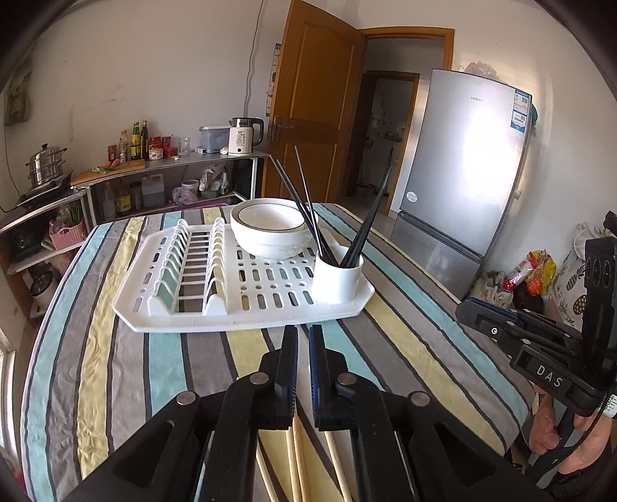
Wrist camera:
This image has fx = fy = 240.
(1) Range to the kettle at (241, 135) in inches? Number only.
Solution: 46.0
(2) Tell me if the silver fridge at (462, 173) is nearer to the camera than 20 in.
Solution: No.
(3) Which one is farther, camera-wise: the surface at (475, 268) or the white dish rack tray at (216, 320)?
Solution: surface at (475, 268)
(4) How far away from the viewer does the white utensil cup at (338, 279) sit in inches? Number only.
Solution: 12.4
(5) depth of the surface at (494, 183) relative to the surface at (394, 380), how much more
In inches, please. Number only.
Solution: 16.7
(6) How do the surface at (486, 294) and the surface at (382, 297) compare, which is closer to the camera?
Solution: surface at (382, 297)
